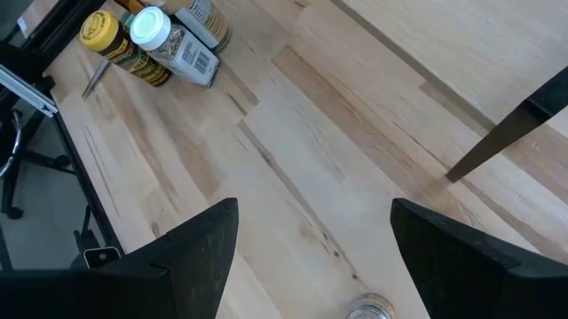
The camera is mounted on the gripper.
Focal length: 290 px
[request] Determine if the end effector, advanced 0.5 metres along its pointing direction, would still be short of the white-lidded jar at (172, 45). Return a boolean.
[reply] False
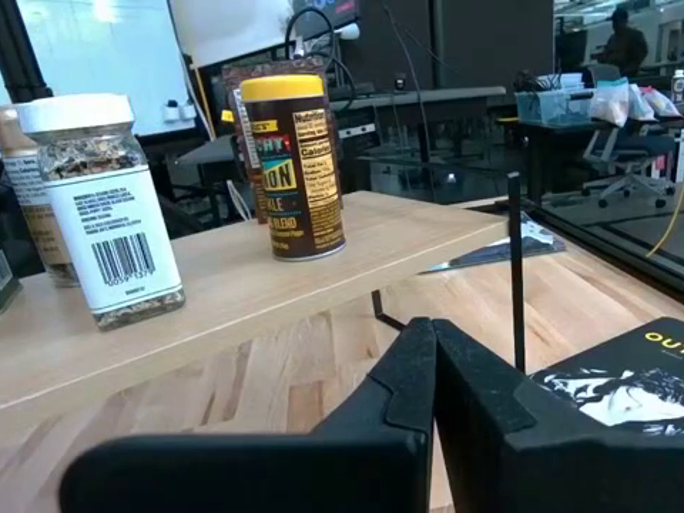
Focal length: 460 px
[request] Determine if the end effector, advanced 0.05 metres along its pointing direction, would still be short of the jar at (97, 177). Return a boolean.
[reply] True
